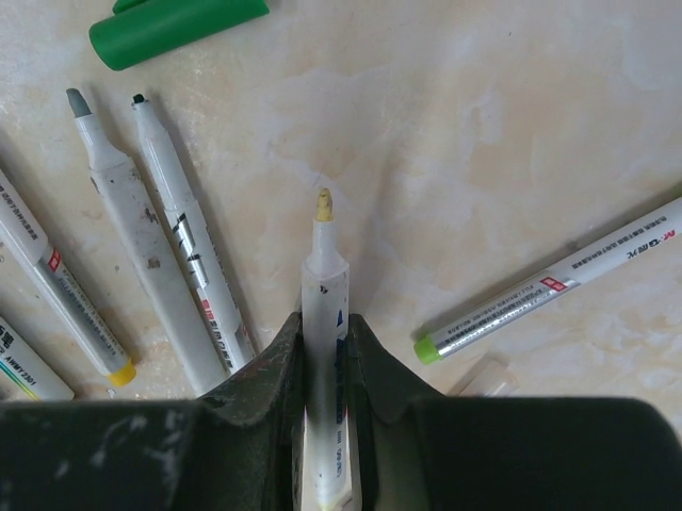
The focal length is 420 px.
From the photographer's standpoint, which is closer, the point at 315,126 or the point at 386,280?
the point at 315,126

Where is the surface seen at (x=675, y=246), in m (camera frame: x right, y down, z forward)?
(0.117, -0.004, 0.145)

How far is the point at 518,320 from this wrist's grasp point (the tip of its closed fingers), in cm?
7.1

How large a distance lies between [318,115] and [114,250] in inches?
3.08

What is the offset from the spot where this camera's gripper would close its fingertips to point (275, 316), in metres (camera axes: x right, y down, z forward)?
(-0.020, 0.000, 0.000)

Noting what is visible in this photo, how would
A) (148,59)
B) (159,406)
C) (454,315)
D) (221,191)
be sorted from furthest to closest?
(454,315) → (221,191) → (148,59) → (159,406)

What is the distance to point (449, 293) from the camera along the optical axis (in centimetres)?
14.9

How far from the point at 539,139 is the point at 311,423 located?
111mm

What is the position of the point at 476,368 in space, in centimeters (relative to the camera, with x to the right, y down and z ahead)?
(5.5, 4.4, 16.7)

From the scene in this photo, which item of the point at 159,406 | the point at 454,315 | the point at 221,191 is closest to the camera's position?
the point at 159,406

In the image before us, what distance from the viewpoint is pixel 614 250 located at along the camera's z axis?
0.440 ft

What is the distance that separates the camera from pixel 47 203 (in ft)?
0.41

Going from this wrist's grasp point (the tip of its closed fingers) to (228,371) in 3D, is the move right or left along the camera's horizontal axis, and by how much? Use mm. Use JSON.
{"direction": "left", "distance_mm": 37}

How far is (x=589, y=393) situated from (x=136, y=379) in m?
0.19

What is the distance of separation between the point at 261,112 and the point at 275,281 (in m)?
0.06

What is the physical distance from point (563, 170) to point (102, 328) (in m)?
0.16

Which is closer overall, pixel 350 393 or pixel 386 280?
pixel 350 393

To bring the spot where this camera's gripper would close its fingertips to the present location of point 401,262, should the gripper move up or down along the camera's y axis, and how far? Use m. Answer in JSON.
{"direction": "up", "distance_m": 0.019}

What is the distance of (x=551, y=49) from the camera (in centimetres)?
11.2

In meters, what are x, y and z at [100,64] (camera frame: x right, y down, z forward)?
(-0.063, -0.051, 0.108)

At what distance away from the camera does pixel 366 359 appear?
0.10 meters

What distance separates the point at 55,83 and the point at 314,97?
0.225 ft

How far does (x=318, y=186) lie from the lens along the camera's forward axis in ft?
0.42

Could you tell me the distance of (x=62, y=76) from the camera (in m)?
0.11

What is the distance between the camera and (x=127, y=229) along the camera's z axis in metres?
0.12

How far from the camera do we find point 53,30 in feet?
0.34
